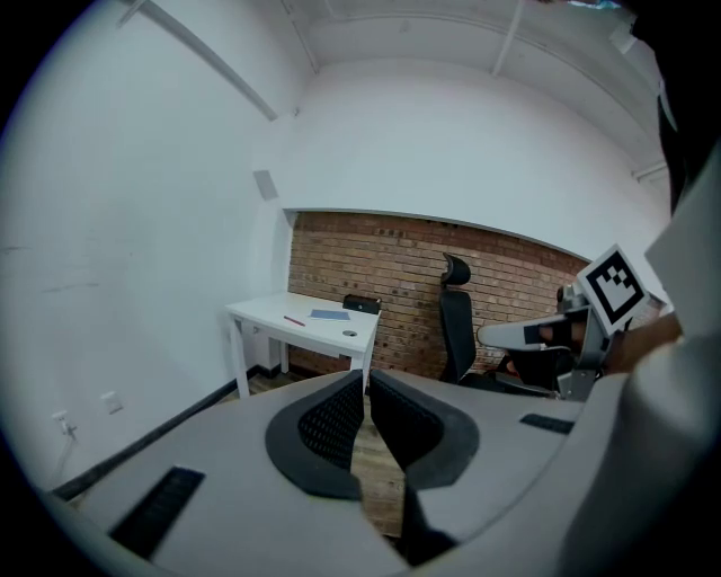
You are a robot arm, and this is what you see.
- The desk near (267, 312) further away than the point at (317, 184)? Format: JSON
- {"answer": false}
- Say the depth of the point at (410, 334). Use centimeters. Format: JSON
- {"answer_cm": 120.6}
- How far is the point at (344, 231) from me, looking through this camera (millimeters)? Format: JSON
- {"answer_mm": 1240}
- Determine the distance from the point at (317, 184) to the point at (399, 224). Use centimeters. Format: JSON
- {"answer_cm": 65.8}
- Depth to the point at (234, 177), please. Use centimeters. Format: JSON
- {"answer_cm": 81.8}
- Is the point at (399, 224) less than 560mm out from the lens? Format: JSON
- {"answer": false}
